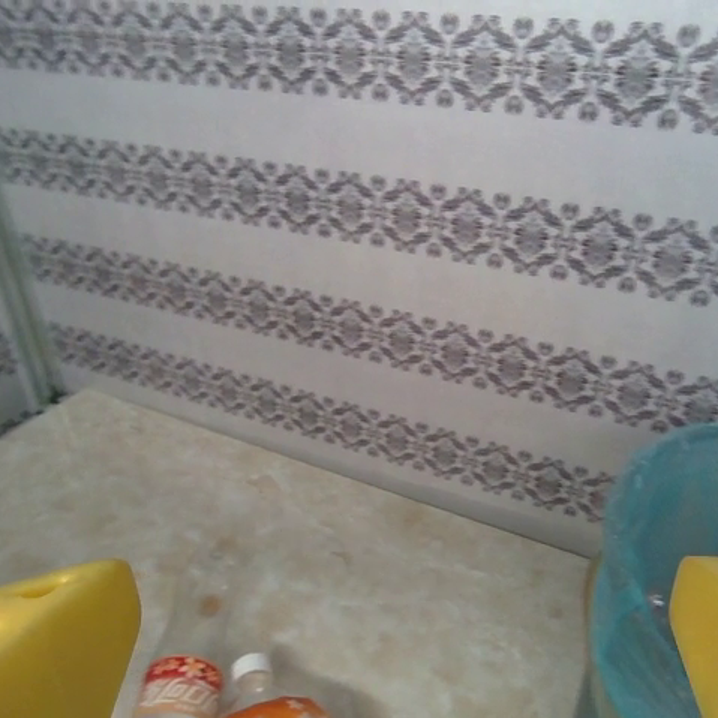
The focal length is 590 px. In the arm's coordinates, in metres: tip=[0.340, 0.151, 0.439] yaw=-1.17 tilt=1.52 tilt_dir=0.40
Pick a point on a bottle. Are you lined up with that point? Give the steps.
Bottle: at (183, 678)
Where the gripper would land if it went straight down: below the image
Gap right in the image ≈ -0.156 m
Gap up in the image ≈ 0.215 m
Image right, in the arm's axes = (cos(yaw), sin(yaw)) = (cos(-1.17), sin(-1.17)) = (0.390, -0.921)
Image up, in the arm's axes = (-sin(yaw), cos(yaw)) = (0.921, 0.390)
Move = gap right × image right + gap up × image up = -0.156 × (0.390, -0.921) + 0.215 × (0.921, 0.390) = (0.137, 0.228) m
Target = tip + move = (0.340, 0.151) + (0.137, 0.228) = (0.477, 0.379) m
Distance to move = √(0.137² + 0.228²) = 0.266 m
Lined up (within 0.02 m)? 0.266 ≥ 0.02, so no
